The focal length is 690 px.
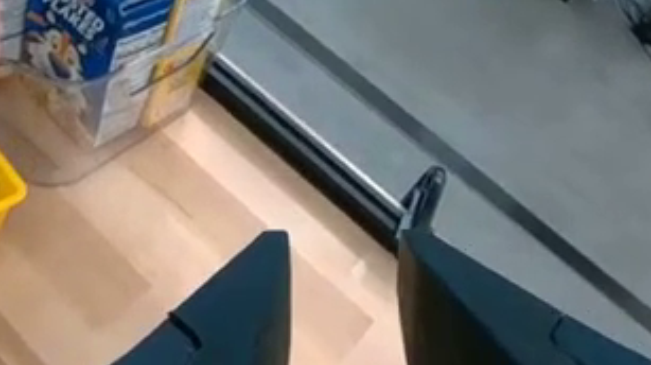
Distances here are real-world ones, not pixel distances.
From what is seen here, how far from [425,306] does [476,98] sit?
6.812 feet

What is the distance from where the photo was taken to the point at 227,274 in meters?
0.088

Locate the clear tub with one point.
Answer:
[151, 90]

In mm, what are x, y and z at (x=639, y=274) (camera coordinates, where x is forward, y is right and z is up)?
(1891, 836, -245)

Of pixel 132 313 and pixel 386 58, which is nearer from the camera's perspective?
pixel 132 313

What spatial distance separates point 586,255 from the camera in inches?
73.33

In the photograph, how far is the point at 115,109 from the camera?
0.406m

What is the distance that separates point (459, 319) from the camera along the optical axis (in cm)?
8.0

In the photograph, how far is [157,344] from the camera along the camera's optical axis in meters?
0.069

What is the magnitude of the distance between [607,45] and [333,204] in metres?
2.382

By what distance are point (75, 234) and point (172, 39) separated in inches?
5.05

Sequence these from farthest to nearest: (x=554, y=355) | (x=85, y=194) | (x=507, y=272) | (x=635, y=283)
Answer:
(x=635, y=283) → (x=507, y=272) → (x=85, y=194) → (x=554, y=355)

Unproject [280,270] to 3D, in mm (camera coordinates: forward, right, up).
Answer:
(89, -6, -11)

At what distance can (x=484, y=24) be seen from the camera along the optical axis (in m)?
2.363

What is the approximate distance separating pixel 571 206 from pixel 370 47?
73.4 centimetres

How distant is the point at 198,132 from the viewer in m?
0.483

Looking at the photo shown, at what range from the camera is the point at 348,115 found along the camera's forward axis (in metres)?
1.856

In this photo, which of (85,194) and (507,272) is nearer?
(85,194)
